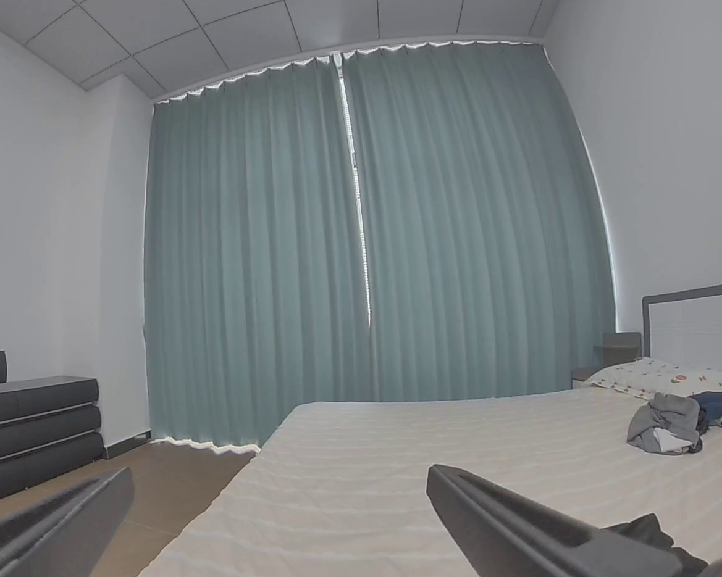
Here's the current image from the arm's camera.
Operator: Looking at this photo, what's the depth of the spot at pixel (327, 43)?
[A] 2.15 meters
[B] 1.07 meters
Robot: [A]
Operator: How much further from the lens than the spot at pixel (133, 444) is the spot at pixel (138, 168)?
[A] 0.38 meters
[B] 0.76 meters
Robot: [A]
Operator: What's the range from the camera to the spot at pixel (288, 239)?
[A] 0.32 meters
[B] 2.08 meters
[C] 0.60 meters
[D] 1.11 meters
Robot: [B]
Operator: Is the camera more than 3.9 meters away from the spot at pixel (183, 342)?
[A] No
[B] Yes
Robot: [A]
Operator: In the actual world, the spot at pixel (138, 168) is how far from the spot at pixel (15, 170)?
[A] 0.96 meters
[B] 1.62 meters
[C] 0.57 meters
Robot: [A]
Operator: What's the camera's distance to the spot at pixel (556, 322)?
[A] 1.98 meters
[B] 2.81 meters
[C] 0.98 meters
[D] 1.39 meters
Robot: [A]
